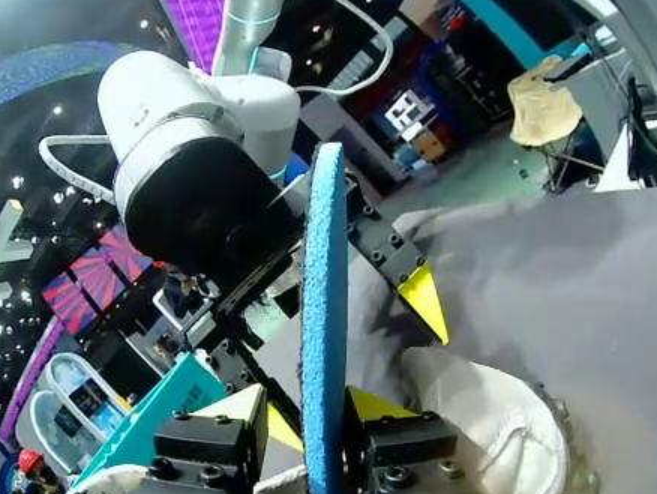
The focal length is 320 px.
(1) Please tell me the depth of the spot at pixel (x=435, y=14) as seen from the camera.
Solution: ~3.660 m
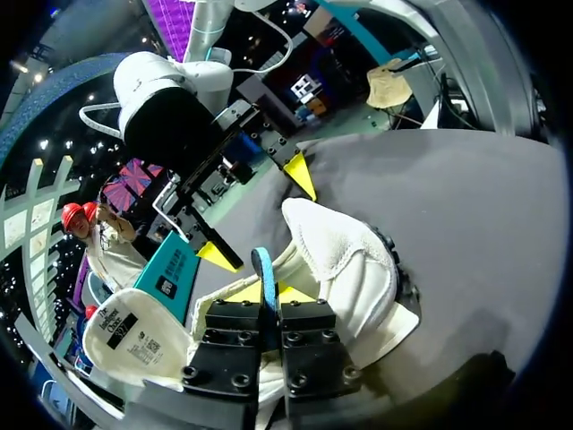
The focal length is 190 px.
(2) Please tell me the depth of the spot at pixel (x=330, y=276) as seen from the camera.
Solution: ~0.093 m
